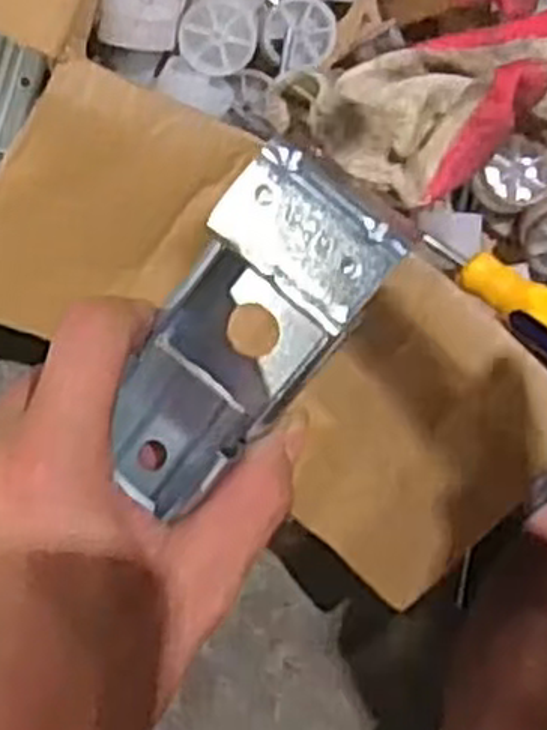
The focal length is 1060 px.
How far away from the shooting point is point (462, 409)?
44.4cm

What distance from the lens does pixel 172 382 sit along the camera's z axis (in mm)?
328

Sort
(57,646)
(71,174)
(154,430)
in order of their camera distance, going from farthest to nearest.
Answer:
(71,174) → (154,430) → (57,646)

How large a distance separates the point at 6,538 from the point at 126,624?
0.036 meters

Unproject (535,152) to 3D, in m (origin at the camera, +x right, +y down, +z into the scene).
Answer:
(0.124, -0.101, 0.502)

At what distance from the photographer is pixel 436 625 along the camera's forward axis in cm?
56.5

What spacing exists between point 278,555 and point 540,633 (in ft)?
0.438

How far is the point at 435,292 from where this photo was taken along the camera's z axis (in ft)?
1.420

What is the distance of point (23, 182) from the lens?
416mm

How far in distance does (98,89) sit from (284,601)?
288 millimetres

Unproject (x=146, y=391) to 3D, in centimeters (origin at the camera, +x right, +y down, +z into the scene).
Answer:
(-3.9, 0.8, 32.7)

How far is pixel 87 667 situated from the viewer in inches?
10.25

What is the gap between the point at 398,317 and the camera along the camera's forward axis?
43.9 cm

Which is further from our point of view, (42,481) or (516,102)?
(516,102)

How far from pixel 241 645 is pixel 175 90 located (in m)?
0.283

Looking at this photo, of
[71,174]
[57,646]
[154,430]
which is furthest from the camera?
[71,174]

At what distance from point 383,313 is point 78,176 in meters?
0.137

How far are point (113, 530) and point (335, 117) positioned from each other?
0.733 feet

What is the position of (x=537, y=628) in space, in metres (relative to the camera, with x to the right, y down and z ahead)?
(0.117, 0.116, 0.495)

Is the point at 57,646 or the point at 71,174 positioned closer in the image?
the point at 57,646

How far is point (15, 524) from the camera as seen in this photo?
26.0cm

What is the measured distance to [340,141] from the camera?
16.88 inches
